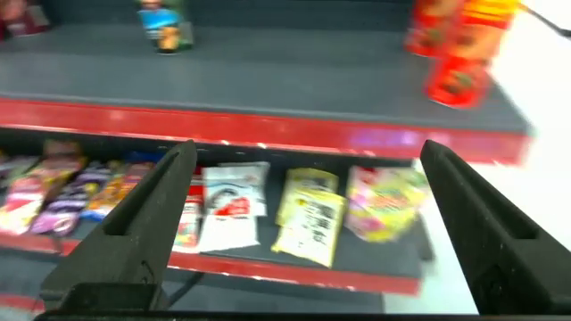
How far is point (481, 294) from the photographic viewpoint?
3.35 inches

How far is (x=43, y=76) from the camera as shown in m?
0.452

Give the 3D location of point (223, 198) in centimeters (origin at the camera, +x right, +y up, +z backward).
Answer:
(-14.5, -8.7, -73.7)

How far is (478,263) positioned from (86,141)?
3.540ft

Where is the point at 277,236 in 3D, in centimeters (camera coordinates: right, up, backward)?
(-1.0, -17.6, -71.1)

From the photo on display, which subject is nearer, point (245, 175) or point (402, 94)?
point (402, 94)

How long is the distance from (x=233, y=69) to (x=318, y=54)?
14.3 centimetres

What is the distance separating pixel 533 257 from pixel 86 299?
102 mm

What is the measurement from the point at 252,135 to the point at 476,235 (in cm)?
31.0

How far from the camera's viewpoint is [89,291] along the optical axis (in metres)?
0.064

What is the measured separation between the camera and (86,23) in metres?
0.633

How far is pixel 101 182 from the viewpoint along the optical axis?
2.751 feet

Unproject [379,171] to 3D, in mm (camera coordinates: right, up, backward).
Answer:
(207, -18, -630)

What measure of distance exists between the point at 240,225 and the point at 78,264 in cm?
65.2

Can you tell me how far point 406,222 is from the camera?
669 millimetres

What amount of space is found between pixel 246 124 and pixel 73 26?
0.530 meters

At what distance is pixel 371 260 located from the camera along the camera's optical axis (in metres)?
0.676

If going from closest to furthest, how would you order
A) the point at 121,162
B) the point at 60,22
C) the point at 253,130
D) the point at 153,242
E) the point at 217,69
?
the point at 153,242 → the point at 253,130 → the point at 217,69 → the point at 60,22 → the point at 121,162

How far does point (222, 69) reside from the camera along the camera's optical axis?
1.497 feet

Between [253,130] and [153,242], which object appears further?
[253,130]

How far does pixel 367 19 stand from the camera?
0.547 meters

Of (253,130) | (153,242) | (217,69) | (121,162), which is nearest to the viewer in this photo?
(153,242)

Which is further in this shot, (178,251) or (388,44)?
(178,251)
